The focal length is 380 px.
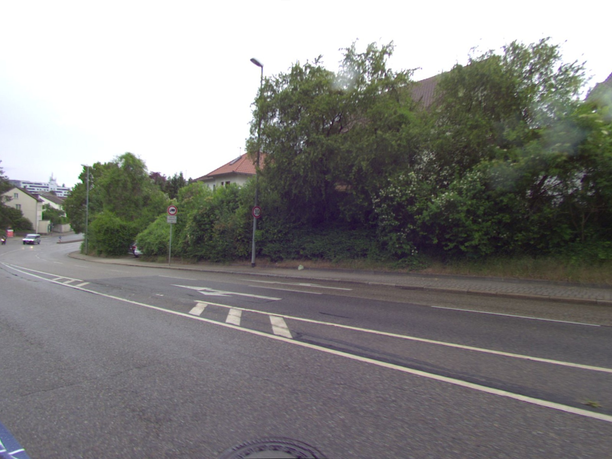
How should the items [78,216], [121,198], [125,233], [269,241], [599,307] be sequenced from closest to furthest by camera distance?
[599,307], [269,241], [125,233], [121,198], [78,216]

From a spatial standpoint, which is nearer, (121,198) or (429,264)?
(429,264)

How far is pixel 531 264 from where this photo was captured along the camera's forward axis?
40.8 feet

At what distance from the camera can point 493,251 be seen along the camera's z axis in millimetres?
13207

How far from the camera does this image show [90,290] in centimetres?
1126

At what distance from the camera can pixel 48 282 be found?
13472 mm

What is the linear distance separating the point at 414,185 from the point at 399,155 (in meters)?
1.30

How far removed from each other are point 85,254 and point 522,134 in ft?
149

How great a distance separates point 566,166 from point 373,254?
282 inches

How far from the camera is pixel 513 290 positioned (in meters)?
11.3

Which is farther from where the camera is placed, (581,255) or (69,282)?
(69,282)

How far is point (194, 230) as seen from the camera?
23.0 meters

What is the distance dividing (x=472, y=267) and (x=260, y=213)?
10.4 metres

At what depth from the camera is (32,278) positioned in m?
15.2

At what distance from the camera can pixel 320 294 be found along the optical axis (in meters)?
10.8

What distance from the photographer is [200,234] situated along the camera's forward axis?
2254 centimetres

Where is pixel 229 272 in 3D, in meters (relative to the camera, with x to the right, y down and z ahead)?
(-3.76, 2.04, 18.51)

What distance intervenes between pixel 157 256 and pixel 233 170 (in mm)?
13976

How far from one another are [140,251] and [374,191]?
68.5 feet

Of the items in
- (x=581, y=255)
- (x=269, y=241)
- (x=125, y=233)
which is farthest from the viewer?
(x=125, y=233)

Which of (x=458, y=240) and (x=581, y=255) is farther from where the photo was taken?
(x=458, y=240)

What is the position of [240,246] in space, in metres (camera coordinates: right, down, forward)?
(-3.57, 0.89, 20.63)

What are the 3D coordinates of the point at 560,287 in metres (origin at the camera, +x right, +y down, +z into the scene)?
(7.41, 1.64, 11.51)
